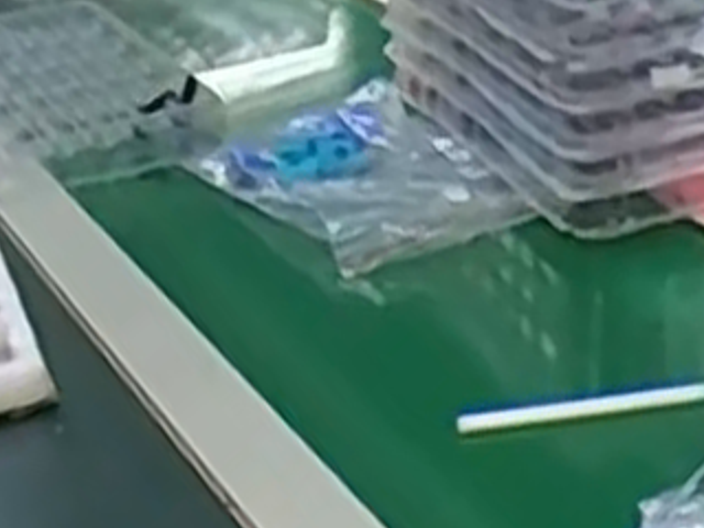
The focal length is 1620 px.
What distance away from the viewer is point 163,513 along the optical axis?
0.614m

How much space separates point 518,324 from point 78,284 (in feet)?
0.779

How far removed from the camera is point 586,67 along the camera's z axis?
2.508 feet

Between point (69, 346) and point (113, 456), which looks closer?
point (113, 456)

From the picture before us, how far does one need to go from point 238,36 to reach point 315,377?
17.72 inches

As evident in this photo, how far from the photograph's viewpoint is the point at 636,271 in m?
0.829

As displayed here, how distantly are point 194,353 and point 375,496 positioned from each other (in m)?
0.236

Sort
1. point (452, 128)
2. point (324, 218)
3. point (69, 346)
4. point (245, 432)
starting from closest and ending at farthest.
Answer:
1. point (245, 432)
2. point (69, 346)
3. point (324, 218)
4. point (452, 128)

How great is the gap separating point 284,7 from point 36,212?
41.5 cm

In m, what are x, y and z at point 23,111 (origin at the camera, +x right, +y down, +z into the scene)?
(-0.198, -0.092, 0.982)

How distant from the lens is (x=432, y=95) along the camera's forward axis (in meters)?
0.943

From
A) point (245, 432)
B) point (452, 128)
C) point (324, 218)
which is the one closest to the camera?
point (245, 432)

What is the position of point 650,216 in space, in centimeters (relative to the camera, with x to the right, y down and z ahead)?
(14.6, -2.3, 79.2)

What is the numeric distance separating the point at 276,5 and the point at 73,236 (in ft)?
1.528

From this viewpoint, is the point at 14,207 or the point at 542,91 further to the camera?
the point at 14,207

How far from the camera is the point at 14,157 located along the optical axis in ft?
2.982

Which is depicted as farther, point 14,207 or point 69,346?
point 14,207

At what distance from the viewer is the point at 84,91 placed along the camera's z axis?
1002 millimetres

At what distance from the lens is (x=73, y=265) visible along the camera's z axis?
768 mm

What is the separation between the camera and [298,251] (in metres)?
0.854

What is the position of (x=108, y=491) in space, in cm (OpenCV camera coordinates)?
(-9.2, 8.6, 62.9)

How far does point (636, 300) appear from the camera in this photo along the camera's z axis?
2.742 feet

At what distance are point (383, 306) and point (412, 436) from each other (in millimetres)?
84
